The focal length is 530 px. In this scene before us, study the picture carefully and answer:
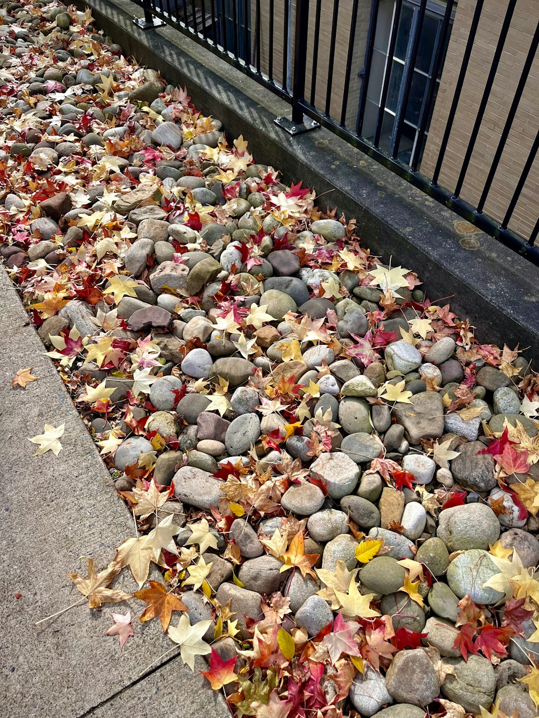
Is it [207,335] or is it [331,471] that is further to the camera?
[207,335]

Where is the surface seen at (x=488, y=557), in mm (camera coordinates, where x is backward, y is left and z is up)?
(-1670, -690, -627)

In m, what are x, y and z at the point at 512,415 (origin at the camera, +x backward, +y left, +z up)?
(-2.06, -0.94, -0.22)

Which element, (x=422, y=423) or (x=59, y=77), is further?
(x=59, y=77)

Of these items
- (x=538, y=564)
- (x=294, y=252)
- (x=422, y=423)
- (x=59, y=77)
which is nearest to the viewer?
(x=538, y=564)

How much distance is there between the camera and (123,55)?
4.60 metres

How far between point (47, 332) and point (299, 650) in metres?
1.69

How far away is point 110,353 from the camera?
2.28 metres

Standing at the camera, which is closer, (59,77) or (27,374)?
(27,374)

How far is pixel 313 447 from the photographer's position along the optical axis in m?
1.96

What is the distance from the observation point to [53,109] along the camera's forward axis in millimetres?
3908

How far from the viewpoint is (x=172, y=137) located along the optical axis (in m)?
3.50

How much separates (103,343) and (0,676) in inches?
49.8

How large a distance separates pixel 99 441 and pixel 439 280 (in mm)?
1631

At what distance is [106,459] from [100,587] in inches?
20.9

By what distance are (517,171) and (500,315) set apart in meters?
7.41

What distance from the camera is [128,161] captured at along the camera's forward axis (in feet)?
11.3

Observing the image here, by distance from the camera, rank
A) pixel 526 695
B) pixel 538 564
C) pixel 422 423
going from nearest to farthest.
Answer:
1. pixel 526 695
2. pixel 538 564
3. pixel 422 423

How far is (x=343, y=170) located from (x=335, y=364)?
4.07ft

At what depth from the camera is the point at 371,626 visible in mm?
1578

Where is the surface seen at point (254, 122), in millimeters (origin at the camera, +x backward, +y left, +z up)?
(-3264, 91, 1460)

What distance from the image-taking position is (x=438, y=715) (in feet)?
4.69

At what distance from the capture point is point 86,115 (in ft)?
12.4
